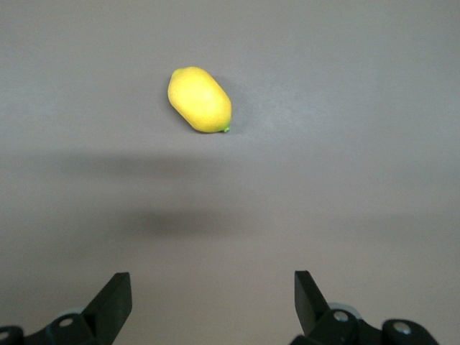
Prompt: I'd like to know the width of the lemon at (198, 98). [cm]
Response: 5.6 centimetres

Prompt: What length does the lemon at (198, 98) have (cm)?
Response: 9.4 centimetres

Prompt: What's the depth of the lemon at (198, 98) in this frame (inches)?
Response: 12.4 inches

